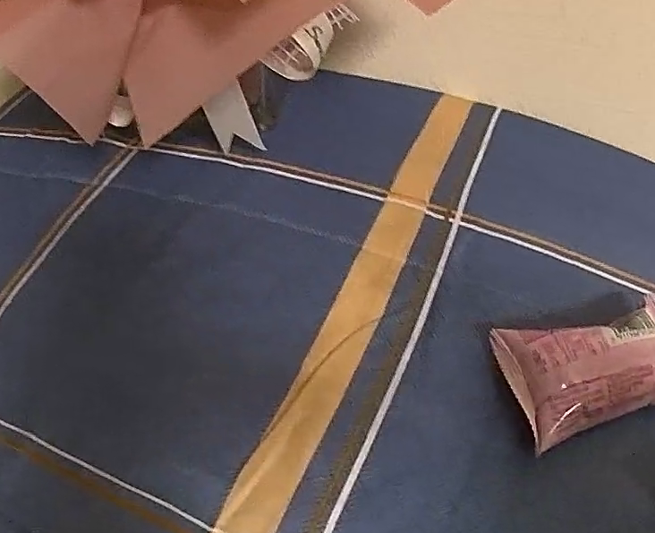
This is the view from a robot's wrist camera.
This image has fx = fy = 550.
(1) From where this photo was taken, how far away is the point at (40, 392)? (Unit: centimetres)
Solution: 26.1
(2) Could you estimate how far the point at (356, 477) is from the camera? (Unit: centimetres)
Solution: 22.9
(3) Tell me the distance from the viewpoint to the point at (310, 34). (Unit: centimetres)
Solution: 29.1
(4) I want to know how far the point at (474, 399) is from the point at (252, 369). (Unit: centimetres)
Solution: 11.0
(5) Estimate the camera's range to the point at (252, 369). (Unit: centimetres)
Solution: 26.7
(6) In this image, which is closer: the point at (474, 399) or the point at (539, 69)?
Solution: point at (474, 399)
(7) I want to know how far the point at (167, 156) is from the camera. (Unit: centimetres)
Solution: 39.1
